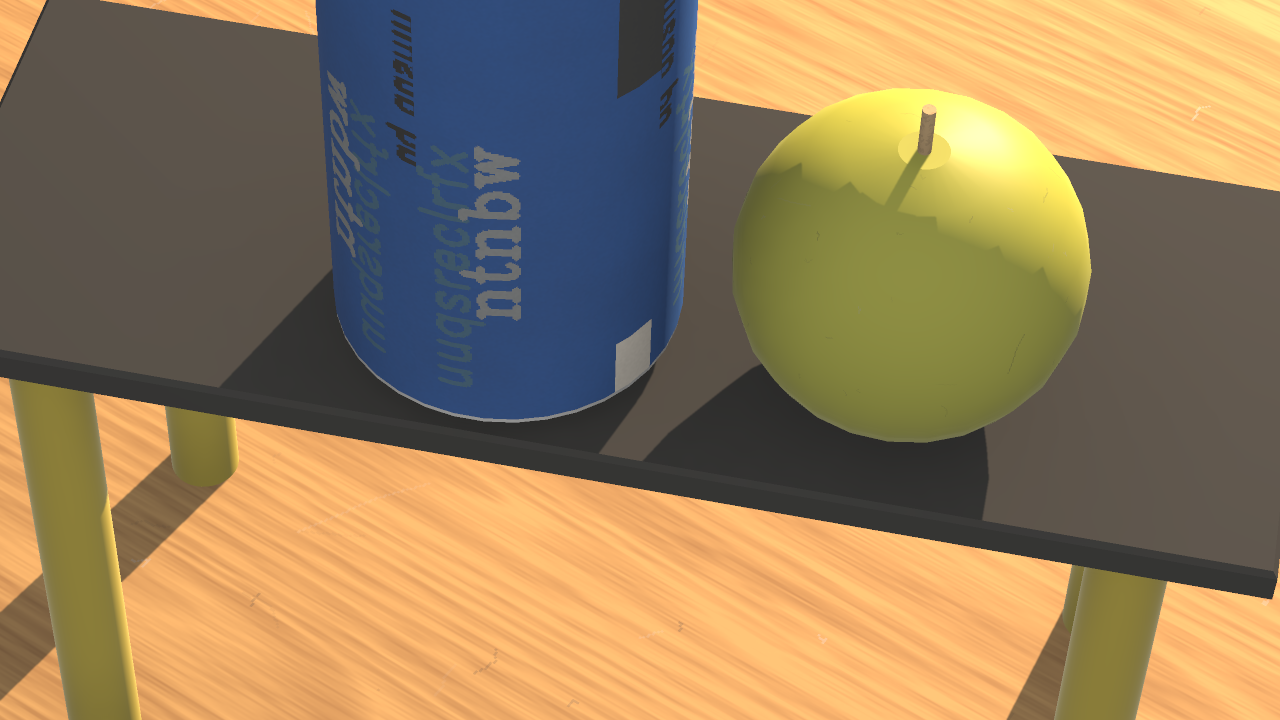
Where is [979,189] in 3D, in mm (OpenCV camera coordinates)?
(59, -30, 607)

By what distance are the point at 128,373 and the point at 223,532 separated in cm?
15.1

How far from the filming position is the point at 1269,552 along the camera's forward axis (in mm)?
631

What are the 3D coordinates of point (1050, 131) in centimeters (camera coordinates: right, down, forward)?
(10.4, -5.8, 88.8)

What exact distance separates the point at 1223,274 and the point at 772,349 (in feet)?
0.34

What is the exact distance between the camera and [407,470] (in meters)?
0.81

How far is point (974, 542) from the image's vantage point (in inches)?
25.09

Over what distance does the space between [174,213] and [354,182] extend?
0.08 meters

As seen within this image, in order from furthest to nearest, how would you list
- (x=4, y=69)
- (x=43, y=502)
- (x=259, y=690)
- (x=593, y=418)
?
(x=4, y=69) → (x=259, y=690) → (x=43, y=502) → (x=593, y=418)

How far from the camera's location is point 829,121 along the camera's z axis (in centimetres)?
62.2

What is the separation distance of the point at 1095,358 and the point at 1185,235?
38 millimetres

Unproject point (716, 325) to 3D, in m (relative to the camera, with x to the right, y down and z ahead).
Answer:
(0.015, -0.007, 0.663)

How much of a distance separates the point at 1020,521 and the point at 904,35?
298 mm

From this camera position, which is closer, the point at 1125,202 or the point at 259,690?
the point at 1125,202

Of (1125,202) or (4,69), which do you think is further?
(4,69)

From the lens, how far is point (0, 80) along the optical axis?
0.89m

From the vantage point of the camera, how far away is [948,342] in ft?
1.98

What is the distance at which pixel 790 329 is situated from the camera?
0.61 m

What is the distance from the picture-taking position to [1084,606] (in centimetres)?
65.4

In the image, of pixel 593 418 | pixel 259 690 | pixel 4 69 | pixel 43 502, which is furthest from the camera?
pixel 4 69

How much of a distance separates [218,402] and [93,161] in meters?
0.07

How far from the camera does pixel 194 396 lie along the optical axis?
0.65 metres
